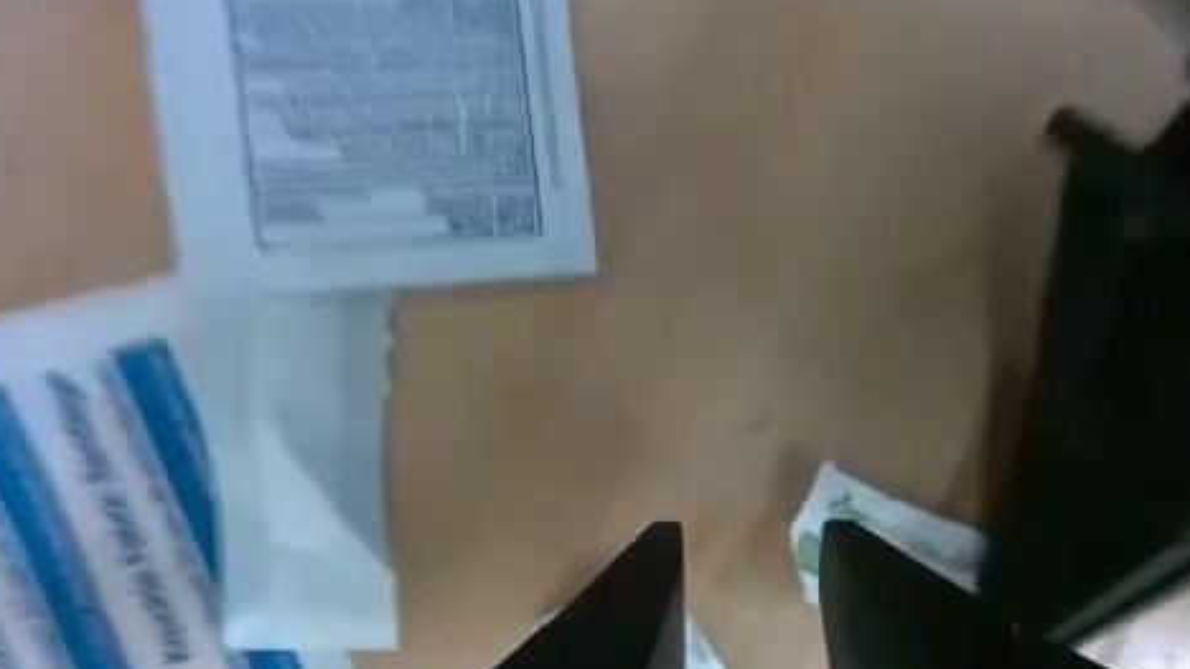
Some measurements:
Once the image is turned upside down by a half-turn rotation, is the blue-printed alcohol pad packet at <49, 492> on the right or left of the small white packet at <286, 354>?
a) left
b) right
b) right
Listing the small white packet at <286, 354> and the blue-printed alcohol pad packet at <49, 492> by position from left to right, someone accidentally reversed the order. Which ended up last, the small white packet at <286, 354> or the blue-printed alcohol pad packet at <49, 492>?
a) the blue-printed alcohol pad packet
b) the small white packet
a) the blue-printed alcohol pad packet
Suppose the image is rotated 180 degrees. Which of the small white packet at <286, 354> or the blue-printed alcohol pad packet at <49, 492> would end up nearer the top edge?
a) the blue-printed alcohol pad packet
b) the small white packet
a) the blue-printed alcohol pad packet
